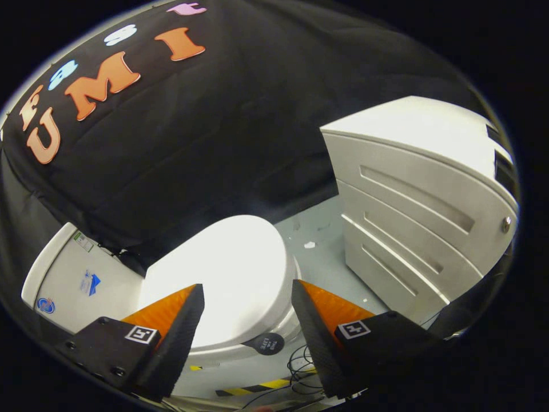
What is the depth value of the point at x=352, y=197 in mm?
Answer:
The distance from the camera to the point at x=352, y=197 comes out to 411 millimeters.
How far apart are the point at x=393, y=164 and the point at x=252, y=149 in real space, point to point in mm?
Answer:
The vector from the point at x=393, y=164 to the point at x=252, y=149 has a length of 806 millimeters.
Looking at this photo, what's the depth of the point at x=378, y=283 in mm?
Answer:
The range from the camera to the point at x=378, y=283 is 472 millimeters.
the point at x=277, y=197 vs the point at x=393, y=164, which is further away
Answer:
Between the point at x=277, y=197 and the point at x=393, y=164, the greater distance from the camera belongs to the point at x=277, y=197.
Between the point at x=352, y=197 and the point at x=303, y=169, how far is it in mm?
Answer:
As the crow flies, the point at x=303, y=169 to the point at x=352, y=197 is 735 millimeters.
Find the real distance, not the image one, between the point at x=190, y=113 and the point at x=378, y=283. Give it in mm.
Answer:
The distance of the point at x=190, y=113 from the point at x=378, y=283 is about 1071 millimeters.
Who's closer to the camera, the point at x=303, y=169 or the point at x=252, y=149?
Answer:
Comparing the point at x=303, y=169 with the point at x=252, y=149, the nearer to the camera is the point at x=252, y=149.
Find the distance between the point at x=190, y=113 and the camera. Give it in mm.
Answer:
In this image, the depth of the point at x=190, y=113 is roughly 712 millimeters.
